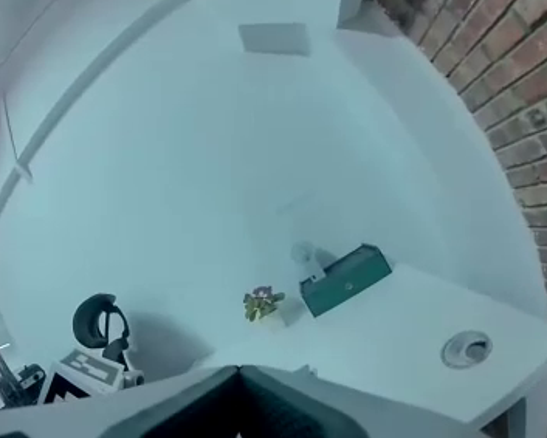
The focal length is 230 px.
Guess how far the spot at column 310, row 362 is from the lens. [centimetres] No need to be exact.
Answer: 40 centimetres
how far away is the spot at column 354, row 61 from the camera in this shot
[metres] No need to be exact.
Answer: 0.59 metres
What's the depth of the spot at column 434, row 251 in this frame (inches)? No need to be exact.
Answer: 27 inches
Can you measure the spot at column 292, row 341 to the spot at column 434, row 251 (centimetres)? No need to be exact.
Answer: 53 centimetres
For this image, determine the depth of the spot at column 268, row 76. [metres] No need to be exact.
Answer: 0.76 metres
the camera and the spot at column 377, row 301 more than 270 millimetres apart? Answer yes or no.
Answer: Yes
